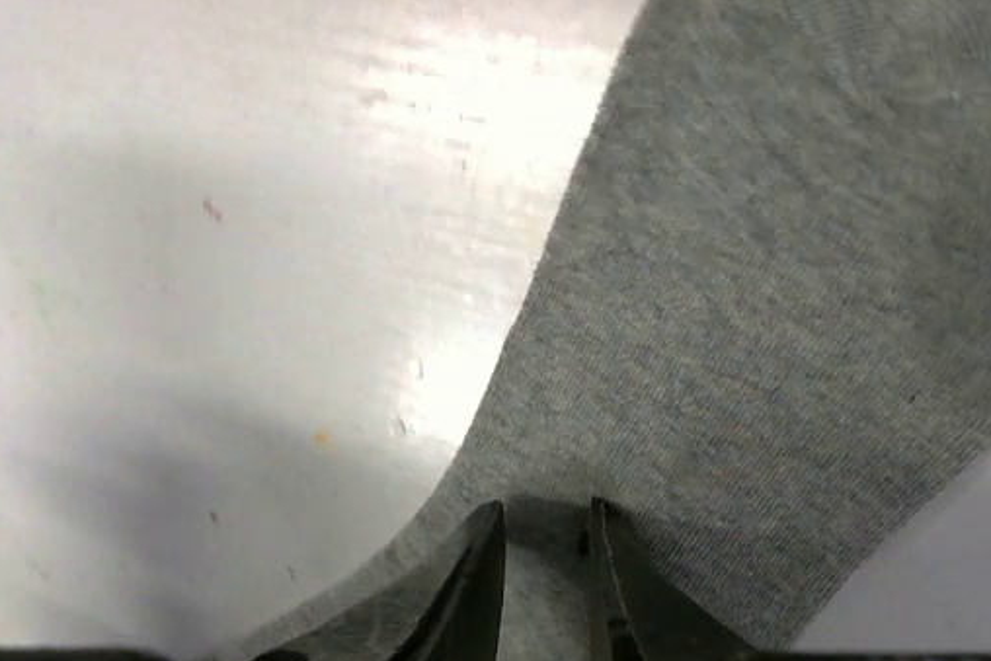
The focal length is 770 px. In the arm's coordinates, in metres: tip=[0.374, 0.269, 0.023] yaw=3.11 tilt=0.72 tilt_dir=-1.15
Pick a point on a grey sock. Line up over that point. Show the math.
Grey sock: pixel (874, 192)
Going straight down, the gripper lands at: (546, 524)
Gap right in the picture ≈ 0.054 m
Gap up in the picture ≈ 0.062 m
Picture right, in the arm's axes = (cos(yaw), sin(yaw)) = (cos(3.11), sin(3.11)) = (-1.000, 0.032)
Picture up, in the arm's axes = (-sin(yaw), cos(yaw)) = (-0.032, -1.000)
Move = gap right × picture right + gap up × picture up = 0.054 × (-1.000, 0.032) + 0.062 × (-0.032, -1.000) = (-0.056, -0.060) m
Goal = tip + move = (0.374, 0.269) + (-0.056, -0.060) = (0.318, 0.209) m
Distance to move = √((-0.056)² + (-0.060)²) = 0.082 m
Lined up before the move (within 0.02 m)? 0.082 ≥ 0.02, so no
